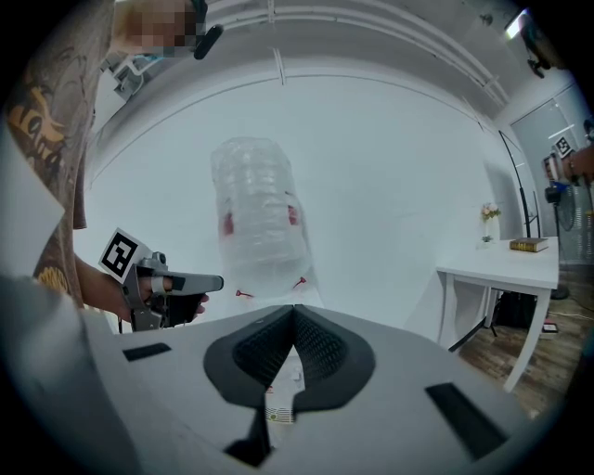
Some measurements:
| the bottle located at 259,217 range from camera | 14.1 in |
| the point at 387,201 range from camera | 24.1 in |
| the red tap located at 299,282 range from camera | 17.6 in |
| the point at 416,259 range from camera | 23.4 in |
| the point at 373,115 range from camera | 25.5 in |
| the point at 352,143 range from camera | 24.9 in |
